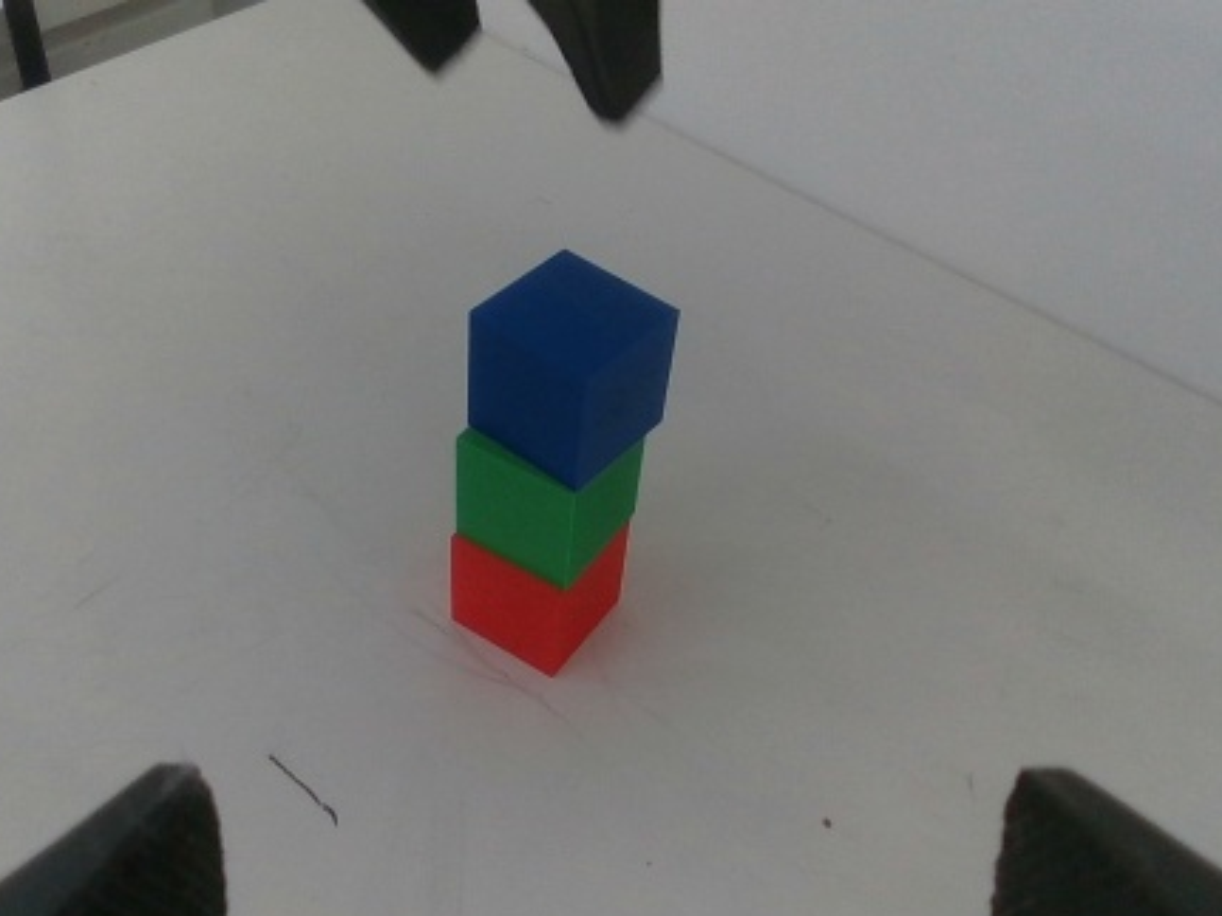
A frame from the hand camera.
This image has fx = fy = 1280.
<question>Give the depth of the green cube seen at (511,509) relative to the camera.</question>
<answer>about 460mm</answer>
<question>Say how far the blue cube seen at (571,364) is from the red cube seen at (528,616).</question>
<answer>about 129mm</answer>
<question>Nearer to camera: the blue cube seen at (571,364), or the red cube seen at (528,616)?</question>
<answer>the blue cube</answer>
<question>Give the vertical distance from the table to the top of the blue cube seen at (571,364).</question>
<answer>about 163mm</answer>
